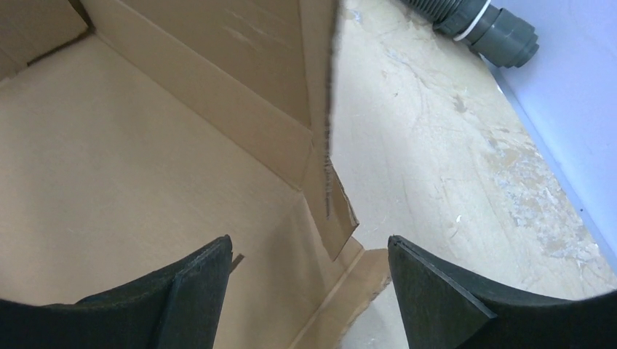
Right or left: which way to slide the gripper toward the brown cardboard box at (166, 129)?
left
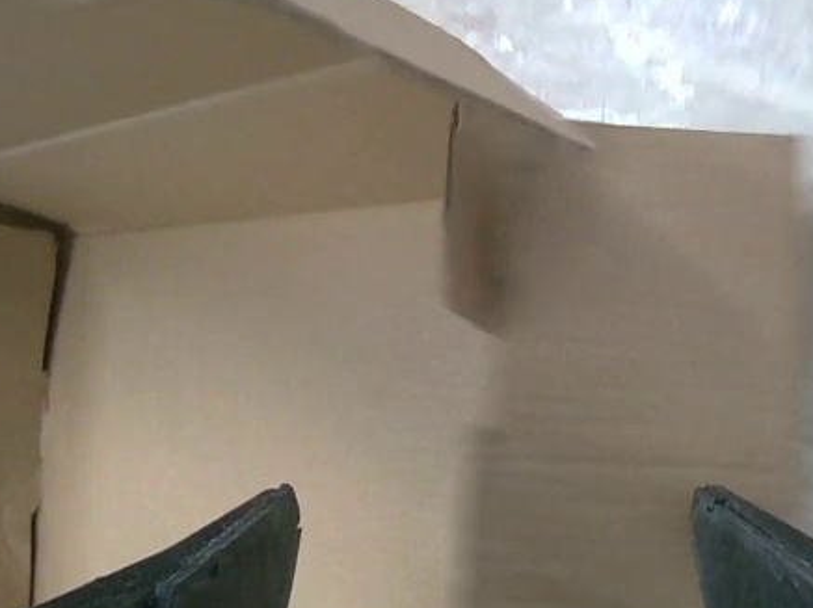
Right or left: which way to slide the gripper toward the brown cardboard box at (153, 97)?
left
